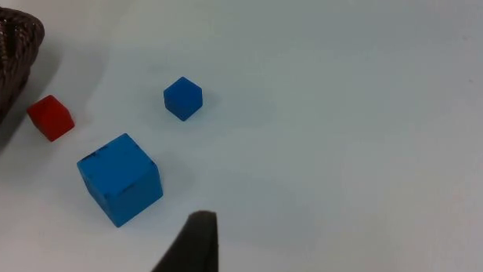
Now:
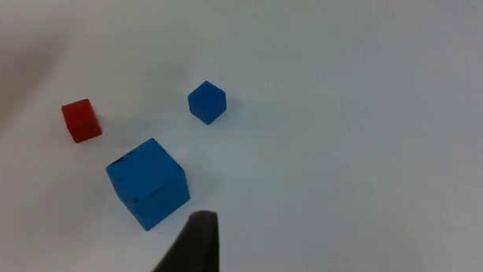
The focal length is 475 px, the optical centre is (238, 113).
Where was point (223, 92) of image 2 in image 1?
[199, 89]
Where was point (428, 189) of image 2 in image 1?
[401, 187]
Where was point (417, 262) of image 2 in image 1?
[389, 260]
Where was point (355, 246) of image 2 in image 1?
[329, 244]
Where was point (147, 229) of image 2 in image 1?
[118, 226]
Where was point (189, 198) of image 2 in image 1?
[162, 195]
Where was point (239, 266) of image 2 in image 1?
hidden
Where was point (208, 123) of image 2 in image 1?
[184, 119]
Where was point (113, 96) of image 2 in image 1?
[86, 91]
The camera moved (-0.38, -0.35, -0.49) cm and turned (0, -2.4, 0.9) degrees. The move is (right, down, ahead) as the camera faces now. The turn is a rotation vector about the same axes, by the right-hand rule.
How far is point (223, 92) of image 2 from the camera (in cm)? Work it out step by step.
In image 1: (199, 89)
Lens distortion: small
Without the rotation = (199, 89) rotated by (0, 2.4, -0.9) degrees = (219, 90)
Shift in x = 219 − 223 = -4 px, too small to triangulate
Estimated depth ≈ 49.2 cm
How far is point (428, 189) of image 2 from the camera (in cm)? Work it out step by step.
In image 1: (401, 187)
Lens distortion: small
Without the rotation = (401, 187) rotated by (0, 2.4, -0.9) degrees = (425, 185)
Shift in y = 185 − 189 = -4 px, too small to triangulate
Estimated depth ≈ 44.2 cm
